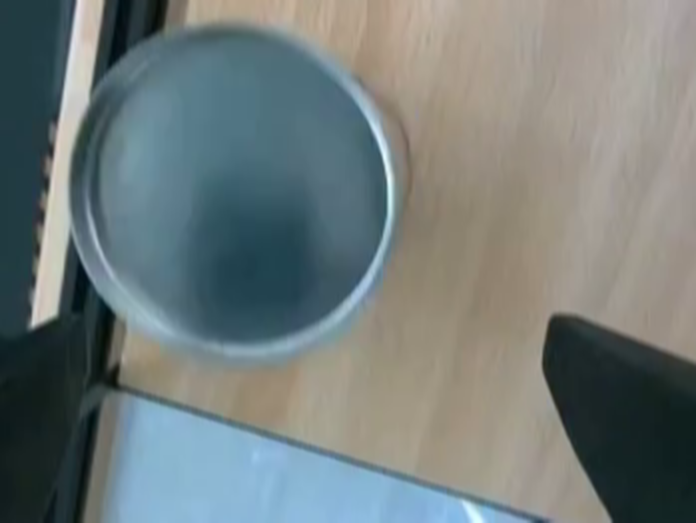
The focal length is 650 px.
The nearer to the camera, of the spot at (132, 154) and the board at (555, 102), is the spot at (132, 154).
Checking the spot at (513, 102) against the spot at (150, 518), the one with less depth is the spot at (513, 102).
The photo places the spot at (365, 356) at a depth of 23 cm.
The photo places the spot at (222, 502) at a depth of 29 cm.
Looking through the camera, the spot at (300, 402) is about 23 cm away.
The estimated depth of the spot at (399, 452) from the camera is 23 cm.
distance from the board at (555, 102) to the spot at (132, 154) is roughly 14 cm
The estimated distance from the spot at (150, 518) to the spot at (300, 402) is 12 cm.
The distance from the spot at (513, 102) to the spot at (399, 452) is 12 cm.
